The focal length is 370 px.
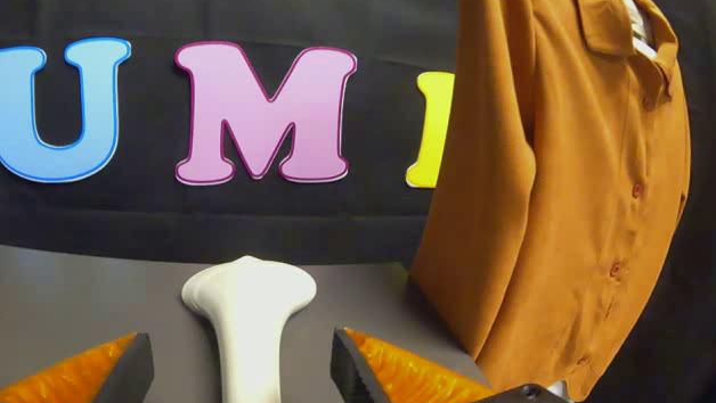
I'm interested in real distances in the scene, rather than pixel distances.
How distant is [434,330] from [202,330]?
0.636ft

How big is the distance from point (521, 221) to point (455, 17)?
2.636ft

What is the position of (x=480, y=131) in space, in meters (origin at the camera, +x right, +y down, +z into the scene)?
(0.093, -0.056, 0.263)

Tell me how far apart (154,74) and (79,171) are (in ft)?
0.87

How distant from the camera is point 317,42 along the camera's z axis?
69.6 cm

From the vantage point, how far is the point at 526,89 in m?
0.25

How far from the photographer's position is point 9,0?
0.37 metres

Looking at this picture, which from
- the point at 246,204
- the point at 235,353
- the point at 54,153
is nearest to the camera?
the point at 235,353

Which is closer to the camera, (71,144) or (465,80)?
(465,80)

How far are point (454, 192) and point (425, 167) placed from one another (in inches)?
23.85

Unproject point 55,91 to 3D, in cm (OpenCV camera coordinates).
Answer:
(-54.2, -23.6, 49.1)

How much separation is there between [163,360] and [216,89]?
58.2 cm

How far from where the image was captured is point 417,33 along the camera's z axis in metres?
0.79

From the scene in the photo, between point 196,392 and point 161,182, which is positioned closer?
point 196,392

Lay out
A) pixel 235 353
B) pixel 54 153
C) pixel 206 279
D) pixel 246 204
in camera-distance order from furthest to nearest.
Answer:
pixel 246 204 → pixel 54 153 → pixel 206 279 → pixel 235 353

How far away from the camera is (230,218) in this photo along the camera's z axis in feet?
2.44

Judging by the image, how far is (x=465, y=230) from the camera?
0.963 feet

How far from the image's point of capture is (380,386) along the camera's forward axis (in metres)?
0.11

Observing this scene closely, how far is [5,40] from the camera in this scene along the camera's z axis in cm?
39.7

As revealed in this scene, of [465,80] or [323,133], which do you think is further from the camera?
[323,133]

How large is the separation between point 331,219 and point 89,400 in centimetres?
77.5

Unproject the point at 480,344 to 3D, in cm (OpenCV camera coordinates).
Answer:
(10.8, 13.0, 27.5)

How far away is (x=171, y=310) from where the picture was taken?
274 mm
